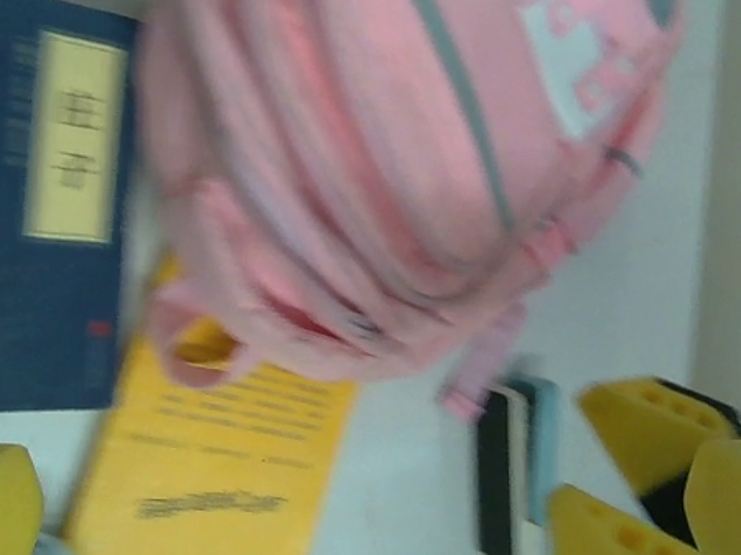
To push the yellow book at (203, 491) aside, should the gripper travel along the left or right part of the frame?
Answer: left
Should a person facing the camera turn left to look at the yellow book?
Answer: no
